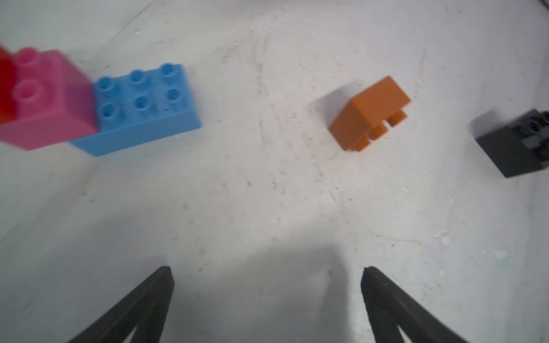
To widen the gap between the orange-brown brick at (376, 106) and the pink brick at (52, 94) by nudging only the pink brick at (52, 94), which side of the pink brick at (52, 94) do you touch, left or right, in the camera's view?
right
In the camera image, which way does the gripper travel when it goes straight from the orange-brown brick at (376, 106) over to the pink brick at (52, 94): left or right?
left
